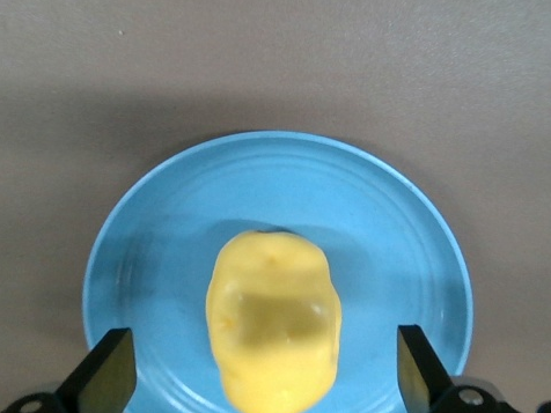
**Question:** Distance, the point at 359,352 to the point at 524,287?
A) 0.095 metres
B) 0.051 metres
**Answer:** A

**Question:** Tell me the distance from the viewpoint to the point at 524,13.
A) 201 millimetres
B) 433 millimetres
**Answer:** A

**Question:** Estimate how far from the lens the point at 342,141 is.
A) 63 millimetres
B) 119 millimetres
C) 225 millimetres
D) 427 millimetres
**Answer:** C

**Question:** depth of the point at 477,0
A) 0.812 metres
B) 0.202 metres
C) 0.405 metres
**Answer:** B

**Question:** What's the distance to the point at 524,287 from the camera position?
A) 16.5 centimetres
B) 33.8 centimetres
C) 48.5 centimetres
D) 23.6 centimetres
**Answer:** D

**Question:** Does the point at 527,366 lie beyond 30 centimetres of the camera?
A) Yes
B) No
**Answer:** B

